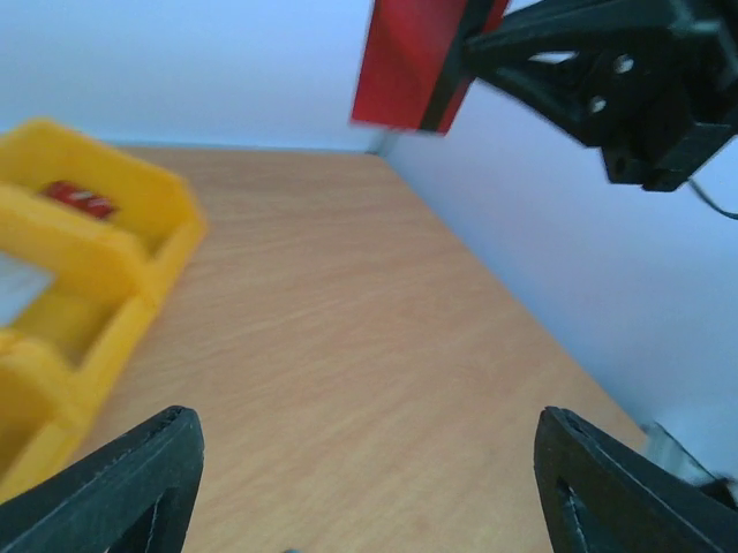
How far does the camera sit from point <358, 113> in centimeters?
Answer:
22.4
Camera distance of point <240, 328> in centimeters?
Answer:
46.2
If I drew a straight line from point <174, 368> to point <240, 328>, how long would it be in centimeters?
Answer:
8.1
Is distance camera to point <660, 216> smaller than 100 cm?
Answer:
Yes
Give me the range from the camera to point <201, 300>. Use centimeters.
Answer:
46.3
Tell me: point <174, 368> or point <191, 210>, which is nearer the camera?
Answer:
point <174, 368>
